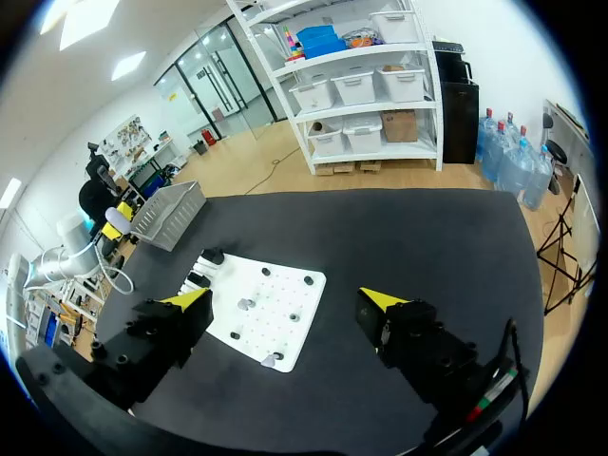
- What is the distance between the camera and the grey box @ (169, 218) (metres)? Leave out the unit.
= 0.50
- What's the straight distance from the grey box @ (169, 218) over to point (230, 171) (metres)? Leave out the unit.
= 2.35
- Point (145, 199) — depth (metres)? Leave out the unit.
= 2.98
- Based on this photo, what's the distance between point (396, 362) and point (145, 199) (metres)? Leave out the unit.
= 4.03
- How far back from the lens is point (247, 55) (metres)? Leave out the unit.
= 2.52
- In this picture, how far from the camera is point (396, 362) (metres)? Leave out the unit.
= 0.06
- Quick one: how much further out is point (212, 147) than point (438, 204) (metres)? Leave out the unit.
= 3.77
